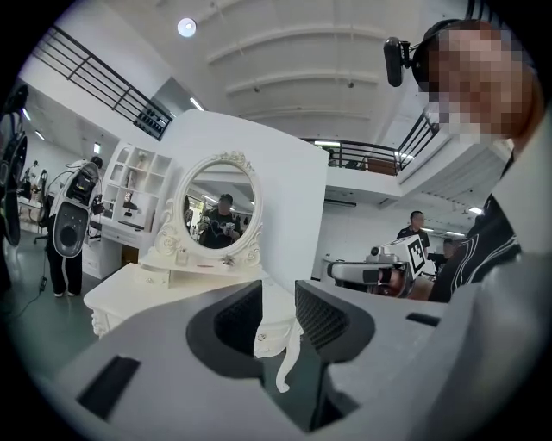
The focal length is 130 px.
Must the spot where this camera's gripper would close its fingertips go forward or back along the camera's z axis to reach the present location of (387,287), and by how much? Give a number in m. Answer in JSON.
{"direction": "forward", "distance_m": 0.052}

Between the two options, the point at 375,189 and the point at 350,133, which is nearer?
the point at 375,189

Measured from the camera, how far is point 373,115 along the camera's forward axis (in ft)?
10.775

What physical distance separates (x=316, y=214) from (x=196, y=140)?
7.705ft

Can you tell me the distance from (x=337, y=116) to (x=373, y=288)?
591.5cm

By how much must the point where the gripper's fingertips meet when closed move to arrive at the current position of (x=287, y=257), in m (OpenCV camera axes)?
(0.073, 0.264, 0.922)

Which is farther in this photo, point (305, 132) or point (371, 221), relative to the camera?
point (305, 132)

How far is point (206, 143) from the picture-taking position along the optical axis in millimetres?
1764

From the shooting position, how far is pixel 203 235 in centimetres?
77.1

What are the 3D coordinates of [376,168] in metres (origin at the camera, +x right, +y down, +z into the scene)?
(2.494, -1.286, 2.701)

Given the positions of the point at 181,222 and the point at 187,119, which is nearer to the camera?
the point at 181,222

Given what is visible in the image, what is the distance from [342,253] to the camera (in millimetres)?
3414

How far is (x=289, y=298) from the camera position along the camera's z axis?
731 millimetres

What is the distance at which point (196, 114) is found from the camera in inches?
84.75

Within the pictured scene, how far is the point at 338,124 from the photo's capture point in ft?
13.177

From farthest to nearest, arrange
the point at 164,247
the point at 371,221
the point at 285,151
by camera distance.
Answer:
the point at 371,221, the point at 285,151, the point at 164,247

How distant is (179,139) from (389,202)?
5.460m

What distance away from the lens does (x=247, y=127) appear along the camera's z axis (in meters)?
1.563

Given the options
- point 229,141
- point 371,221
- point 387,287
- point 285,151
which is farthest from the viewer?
point 371,221

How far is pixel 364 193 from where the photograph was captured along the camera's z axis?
8.815 feet

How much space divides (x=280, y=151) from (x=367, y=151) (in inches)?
118.48

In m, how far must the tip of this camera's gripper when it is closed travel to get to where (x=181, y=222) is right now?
0.761

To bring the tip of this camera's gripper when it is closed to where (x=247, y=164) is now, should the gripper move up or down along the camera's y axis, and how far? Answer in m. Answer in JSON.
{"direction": "up", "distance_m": 0.424}

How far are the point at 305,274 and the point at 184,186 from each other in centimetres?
108.7

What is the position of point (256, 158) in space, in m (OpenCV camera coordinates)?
(-0.232, -0.666, 1.348)

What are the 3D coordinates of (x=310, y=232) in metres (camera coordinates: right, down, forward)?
(0.275, 0.118, 1.082)

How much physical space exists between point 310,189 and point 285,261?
2.202 feet
